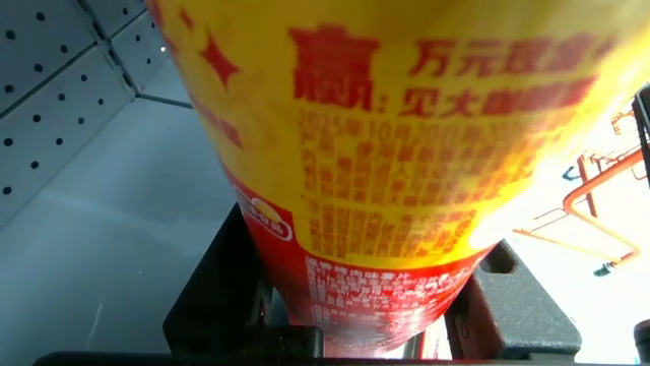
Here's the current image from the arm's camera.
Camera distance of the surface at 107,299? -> 0.193 m.
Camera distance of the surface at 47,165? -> 0.246 m.
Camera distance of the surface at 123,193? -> 0.233 m.
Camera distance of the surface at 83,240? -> 0.212 m.
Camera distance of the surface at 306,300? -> 0.076 m.
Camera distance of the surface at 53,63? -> 0.237 m.
